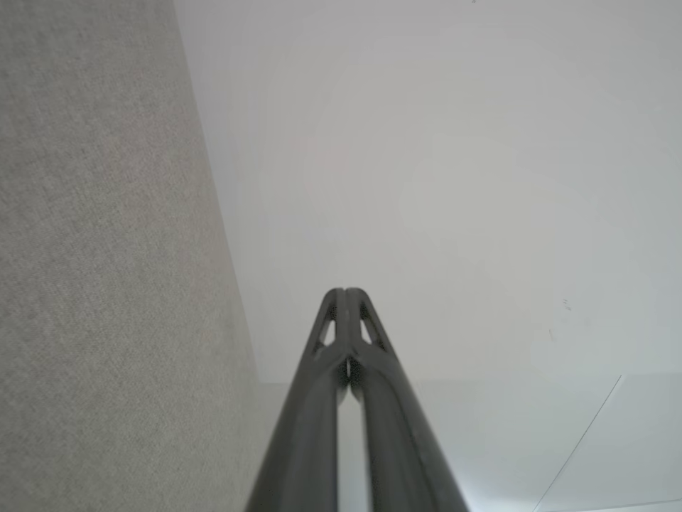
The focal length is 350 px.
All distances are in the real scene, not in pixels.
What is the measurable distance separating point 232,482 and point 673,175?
0.758 meters

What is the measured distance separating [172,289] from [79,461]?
0.129 m

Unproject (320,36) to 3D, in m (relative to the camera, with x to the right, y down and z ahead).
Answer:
(-0.028, -0.292, 0.450)

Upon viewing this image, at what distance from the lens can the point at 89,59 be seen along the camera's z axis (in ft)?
0.640

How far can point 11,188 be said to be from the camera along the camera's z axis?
149mm

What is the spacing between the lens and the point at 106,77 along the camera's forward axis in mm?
210

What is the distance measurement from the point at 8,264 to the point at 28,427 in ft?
0.245

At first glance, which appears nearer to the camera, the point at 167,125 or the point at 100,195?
the point at 100,195

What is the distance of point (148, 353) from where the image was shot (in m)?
0.247

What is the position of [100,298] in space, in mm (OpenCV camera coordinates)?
(-139, 24, 202)

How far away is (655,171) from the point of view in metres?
0.507

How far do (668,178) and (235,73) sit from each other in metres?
0.669

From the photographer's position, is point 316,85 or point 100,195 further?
point 316,85

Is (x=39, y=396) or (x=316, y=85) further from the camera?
(x=316, y=85)

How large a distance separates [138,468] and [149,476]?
18 mm

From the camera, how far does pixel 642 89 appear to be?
0.456 meters

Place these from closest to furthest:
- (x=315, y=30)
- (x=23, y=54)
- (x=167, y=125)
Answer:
(x=23, y=54) < (x=167, y=125) < (x=315, y=30)

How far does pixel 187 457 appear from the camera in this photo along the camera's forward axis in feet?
0.991

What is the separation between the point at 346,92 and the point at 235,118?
16.5 cm

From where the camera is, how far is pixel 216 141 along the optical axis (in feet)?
1.694

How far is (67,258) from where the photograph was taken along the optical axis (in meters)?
0.179

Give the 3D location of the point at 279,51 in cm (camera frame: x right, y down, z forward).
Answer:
(-8.3, -27.7, 46.0)

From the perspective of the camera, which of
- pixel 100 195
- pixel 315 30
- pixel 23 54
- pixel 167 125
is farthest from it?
pixel 315 30
